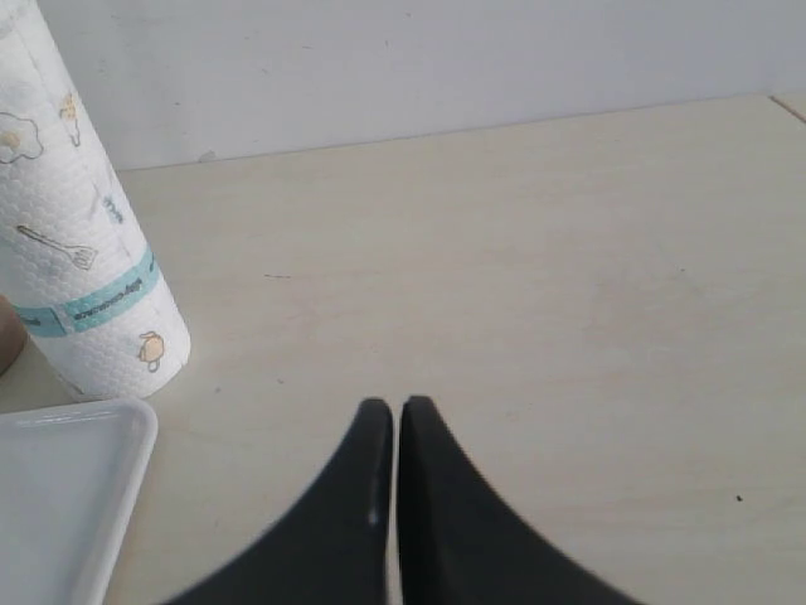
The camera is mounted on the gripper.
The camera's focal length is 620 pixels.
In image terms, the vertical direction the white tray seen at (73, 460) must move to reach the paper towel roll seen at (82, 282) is up.
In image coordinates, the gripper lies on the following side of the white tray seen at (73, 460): right.
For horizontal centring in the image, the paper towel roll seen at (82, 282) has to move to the right.
